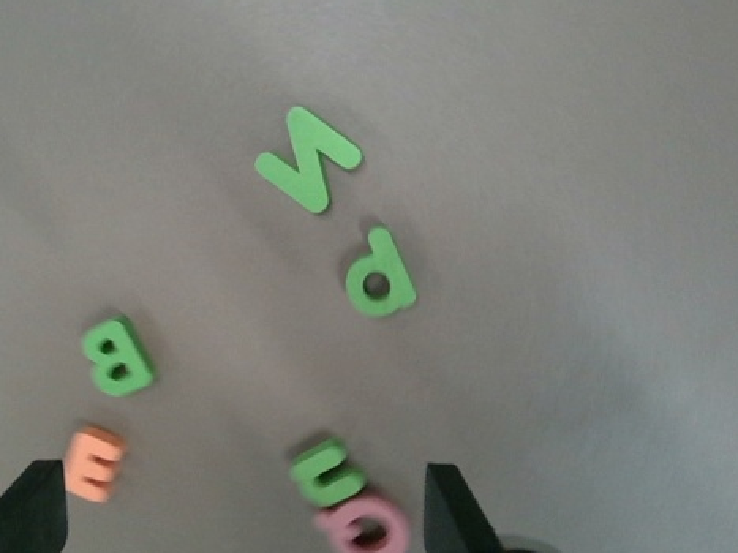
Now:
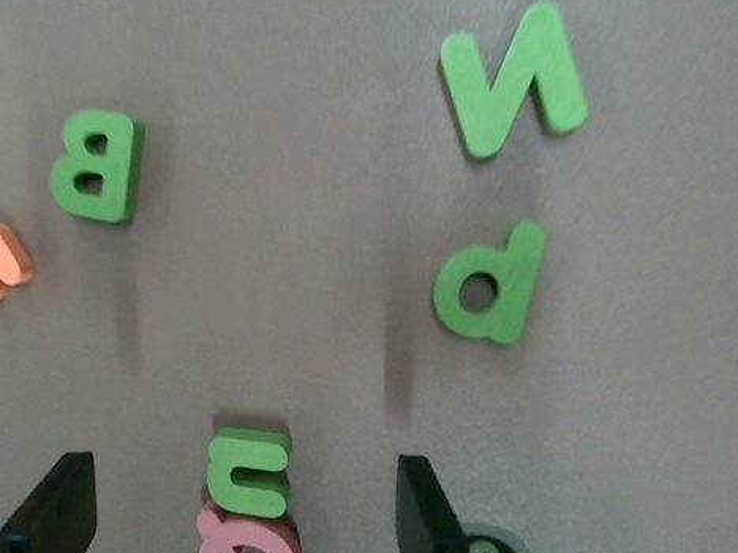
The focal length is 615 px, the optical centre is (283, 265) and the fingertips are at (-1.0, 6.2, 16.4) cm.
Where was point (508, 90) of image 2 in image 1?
[308, 166]
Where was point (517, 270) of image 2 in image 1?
[388, 259]
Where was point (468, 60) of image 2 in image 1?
[276, 165]
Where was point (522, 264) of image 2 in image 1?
[387, 254]
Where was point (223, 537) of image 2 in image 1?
[337, 524]
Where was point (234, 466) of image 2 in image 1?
[315, 477]
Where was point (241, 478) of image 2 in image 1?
[324, 481]
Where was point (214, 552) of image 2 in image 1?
[337, 536]
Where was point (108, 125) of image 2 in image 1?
[106, 332]
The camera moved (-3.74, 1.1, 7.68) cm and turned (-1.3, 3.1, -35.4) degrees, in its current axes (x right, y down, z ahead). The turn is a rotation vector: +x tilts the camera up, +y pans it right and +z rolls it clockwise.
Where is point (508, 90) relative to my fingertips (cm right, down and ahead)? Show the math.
Match in image 1: (308, 166)
Lens distortion: small
With the camera's turn undone = (308, 166) rotated by (1.3, -3.1, 35.4) degrees = (334, 176)
Disparity in x = 334 − 508 = -174 px
Pixels from centre = 334 − 283 = 51 px
Depth = (focal length × move right − pixels from centre × move ahead) ÷ disparity = (615 × (-3.74) − 51 × 7.68) ÷ (-174) = (-2300.1 − 391.68) ÷ (-174) = -2691.78 ÷ (-174) = 15.5 cm
Right of the camera = (x − centre x) × depth ÷ focal length = (508 − 283) × 15.5 ÷ 615 = 5.7 cm
Down from the camera = (y − centre y) × depth ÷ focal length = (90 − 265) × 15.5 ÷ 615 = -4.4 cm
Offset = (right, down, depth) − fingertips = (5.7, -4.4, 15.5) − (-1.0, 6.2, 16.4) = (6.7, -10.6, -0.9) cm
Between the fingers? no
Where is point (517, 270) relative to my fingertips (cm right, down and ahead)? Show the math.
Match in image 1: (388, 259)
Lens distortion: small
With the camera's turn undone = (388, 259) rotated by (1.3, -3.1, 35.4) degrees = (344, 298)
Disparity in x = 344 − 517 = -173 px
Pixels from centre = 344 − 283 = 61 px
Depth = (focal length × move right − pixels from centre × move ahead) ÷ disparity = (615 × (-3.74) − 61 × 7.68) ÷ (-173) = (-2300.1 − 468.48) ÷ (-173) = -2768.58 ÷ (-173) = 16.0 cm
Right of the camera = (x − centre x) × depth ÷ focal length = (517 − 283) × 16.0 ÷ 615 = 6.1 cm
Down from the camera = (y − centre y) × depth ÷ focal length = (270 − 265) × 16.0 ÷ 615 = 0.1 cm
Offset = (right, down, depth) − fingertips = (6.1, 0.1, 16.0) − (-1.0, 6.2, 16.4) = (7.1, -6.1, -0.4) cm
Between the fingers? no
